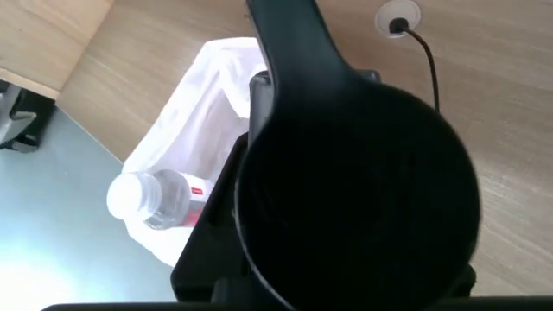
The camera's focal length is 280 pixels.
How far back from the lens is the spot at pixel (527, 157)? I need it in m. In camera coordinates, the spot at pixel (527, 157) has a depth of 0.300 m.
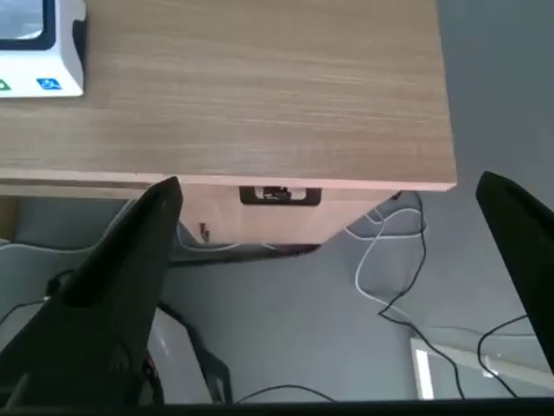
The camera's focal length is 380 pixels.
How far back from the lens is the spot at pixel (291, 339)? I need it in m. In camera coordinates, the spot at pixel (291, 339) has a depth of 1.086 m.
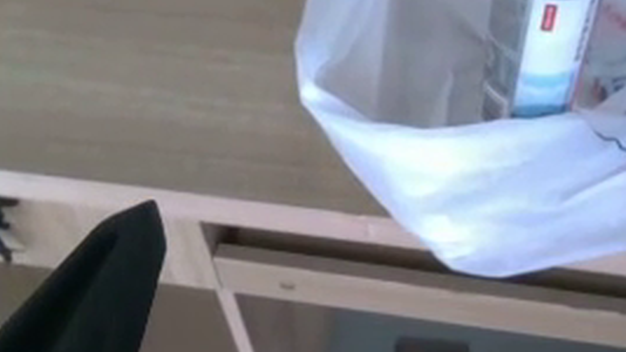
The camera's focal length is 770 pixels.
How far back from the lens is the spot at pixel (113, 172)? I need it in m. In camera coordinates, the spot at pixel (113, 172) has a depth of 0.504 m.
